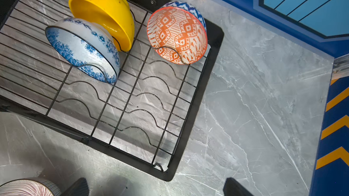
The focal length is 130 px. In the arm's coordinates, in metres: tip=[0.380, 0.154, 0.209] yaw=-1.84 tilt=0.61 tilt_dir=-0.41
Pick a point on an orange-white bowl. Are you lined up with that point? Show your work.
Orange-white bowl: at (176, 32)
Where the gripper would land if lowered vertically: (148, 146)
Gap right in the image ≈ 0.057 m
Gap up in the image ≈ 0.226 m
Image right, in the arm's axes = (cos(yaw), sin(yaw)) = (cos(-1.84), sin(-1.84)) = (-0.266, -0.964)
Image up, in the arm's axes = (-sin(yaw), cos(yaw)) = (0.964, -0.266)
Move = gap right × image right + gap up × image up = 0.057 × (-0.266, -0.964) + 0.226 × (0.964, -0.266) = (0.203, -0.115) m
Target = tip + move = (0.380, 0.154) + (0.203, -0.115) = (0.583, 0.039) m
Distance to move = √(0.203² + (-0.115)²) = 0.233 m
Lined up (within 0.02 m)? 0.233 ≥ 0.02, so no
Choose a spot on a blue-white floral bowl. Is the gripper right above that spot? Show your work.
Blue-white floral bowl: at (81, 49)
Where the gripper would land if lowered vertically: (148, 146)
Gap right in the image ≈ -0.131 m
Gap up in the image ≈ 0.179 m
Image right, in the arm's axes = (cos(yaw), sin(yaw)) = (cos(-1.84), sin(-1.84)) = (-0.266, -0.964)
Image up, in the arm's axes = (-sin(yaw), cos(yaw)) = (0.964, -0.266)
Move = gap right × image right + gap up × image up = -0.131 × (-0.266, -0.964) + 0.179 × (0.964, -0.266) = (0.207, 0.079) m
Target = tip + move = (0.380, 0.154) + (0.207, 0.079) = (0.587, 0.233) m
Distance to move = √(0.207² + 0.079²) = 0.222 m
Lined up (within 0.02 m)? 0.222 ≥ 0.02, so no
